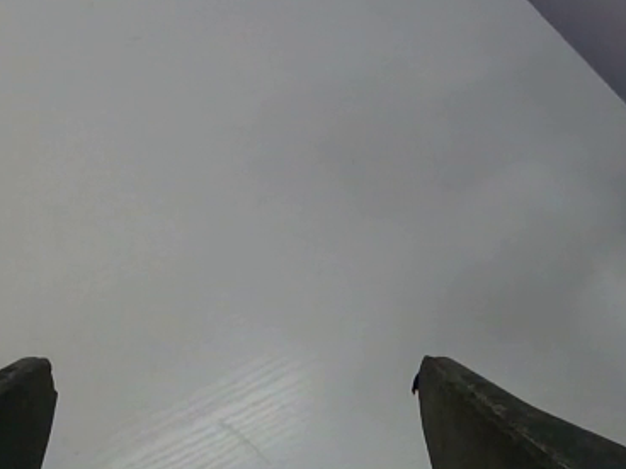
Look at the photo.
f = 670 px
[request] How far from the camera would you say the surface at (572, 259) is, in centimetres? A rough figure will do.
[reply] 55
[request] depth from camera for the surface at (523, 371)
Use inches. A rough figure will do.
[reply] 18
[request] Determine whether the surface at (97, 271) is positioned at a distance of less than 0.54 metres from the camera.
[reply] yep
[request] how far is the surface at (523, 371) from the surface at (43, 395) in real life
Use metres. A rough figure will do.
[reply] 0.39
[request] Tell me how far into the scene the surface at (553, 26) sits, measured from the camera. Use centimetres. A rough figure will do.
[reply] 81
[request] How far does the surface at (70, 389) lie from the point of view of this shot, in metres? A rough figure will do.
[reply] 0.34
